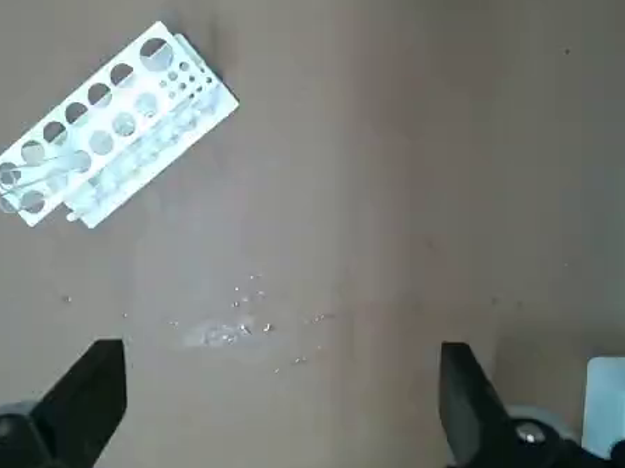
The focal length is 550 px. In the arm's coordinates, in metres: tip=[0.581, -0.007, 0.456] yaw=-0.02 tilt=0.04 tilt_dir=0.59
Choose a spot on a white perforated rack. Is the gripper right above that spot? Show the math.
White perforated rack: pixel (154, 97)
Where the gripper would land: (301, 177)
Error right in the image ≈ -0.134 m
Error up in the image ≈ 0.085 m
Image right, in the arm's axes = (cos(yaw), sin(yaw)) = (cos(-0.02), sin(-0.02)) = (1.000, -0.020)
Image up, in the arm's axes = (-sin(yaw), cos(yaw)) = (0.020, 1.000)
Move = error right × image right + error up × image up = -0.134 × (1.000, -0.020) + 0.085 × (0.020, 1.000) = (-0.132, 0.088) m
New position = tip + move = (0.581, -0.007) + (-0.132, 0.088) = (0.449, 0.081) m
Length of the move = √((-0.132)² + 0.088²) = 0.159 m
Lined up (within 0.02 m)? 0.159 ≥ 0.02, so no
